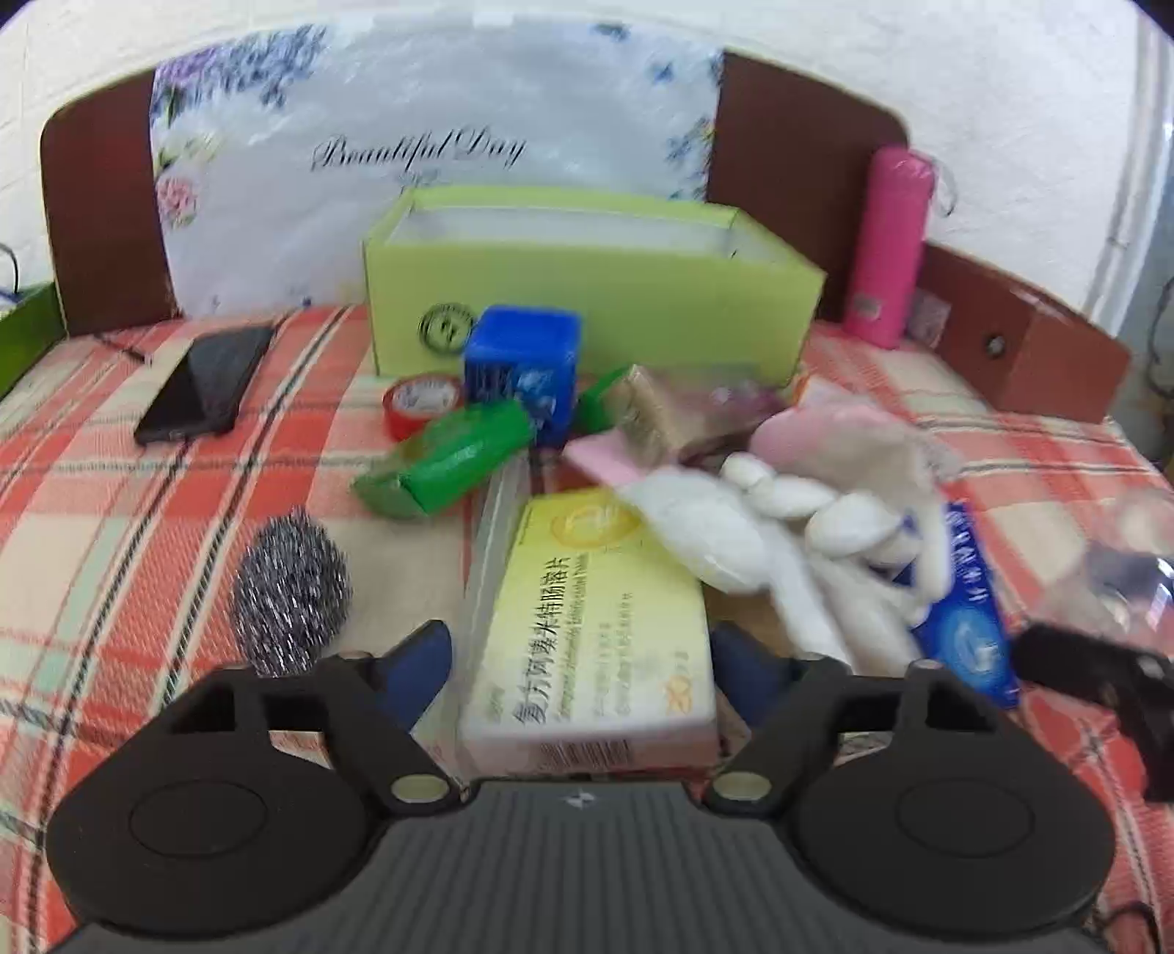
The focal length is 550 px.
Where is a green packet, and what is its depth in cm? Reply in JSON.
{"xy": [448, 463], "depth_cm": 22.5}
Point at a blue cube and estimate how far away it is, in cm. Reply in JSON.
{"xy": [523, 375], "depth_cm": 25.5}
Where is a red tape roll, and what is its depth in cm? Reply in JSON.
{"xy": [423, 397], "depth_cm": 27.9}
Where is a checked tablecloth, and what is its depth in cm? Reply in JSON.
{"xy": [111, 514], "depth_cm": 21.1}
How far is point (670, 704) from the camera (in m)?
0.12
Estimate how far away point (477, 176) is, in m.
0.38
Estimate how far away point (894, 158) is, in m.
0.36
